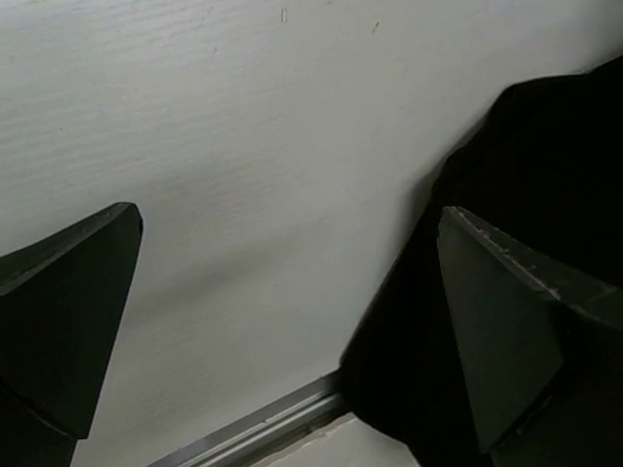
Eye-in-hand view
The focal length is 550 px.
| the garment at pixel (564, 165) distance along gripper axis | 14.3 cm |
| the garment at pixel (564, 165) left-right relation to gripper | Right |
